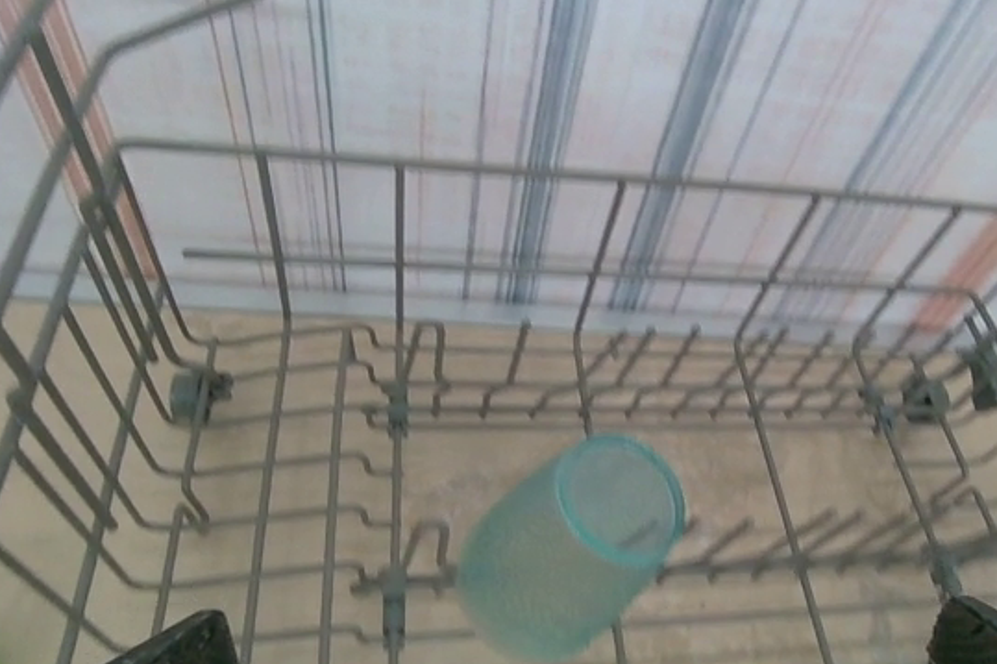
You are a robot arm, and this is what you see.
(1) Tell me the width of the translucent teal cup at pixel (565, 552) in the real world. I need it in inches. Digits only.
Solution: 2.5
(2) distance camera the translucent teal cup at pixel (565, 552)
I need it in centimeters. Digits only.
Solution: 27.6
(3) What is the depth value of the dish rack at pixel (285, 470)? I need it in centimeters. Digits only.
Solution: 41.0
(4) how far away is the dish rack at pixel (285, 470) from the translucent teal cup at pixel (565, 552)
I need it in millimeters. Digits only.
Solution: 210
